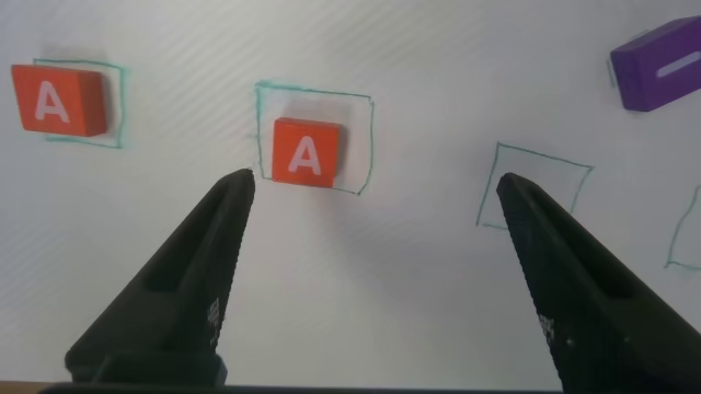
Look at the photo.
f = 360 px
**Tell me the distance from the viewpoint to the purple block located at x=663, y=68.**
15.1 cm

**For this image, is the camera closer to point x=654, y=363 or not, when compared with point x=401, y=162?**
Yes

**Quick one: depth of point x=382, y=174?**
18.5 cm

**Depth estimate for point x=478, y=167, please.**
18.3 cm

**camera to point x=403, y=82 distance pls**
17.0 cm

